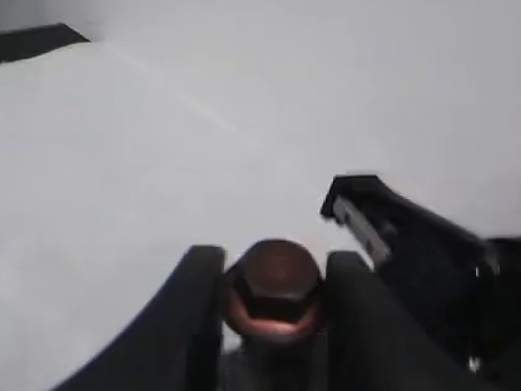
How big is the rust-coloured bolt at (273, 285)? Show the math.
Real size ~ 1.7 cm
Endpoints: (273, 239), (273, 342)
Size in the image = 342 - 239 = 103 px
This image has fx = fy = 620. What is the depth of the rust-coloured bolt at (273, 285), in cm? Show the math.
Distance = focal length * real size / size in the image = 620 * 1.7 / 103 = 10.2 cm
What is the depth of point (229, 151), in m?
0.712
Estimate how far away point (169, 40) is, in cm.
76.4
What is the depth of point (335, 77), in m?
0.679
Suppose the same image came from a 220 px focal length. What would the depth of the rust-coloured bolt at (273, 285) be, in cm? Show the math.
Distance = focal length * real size / size in the image = 220 * 1.7 / 103 = 3.6 cm
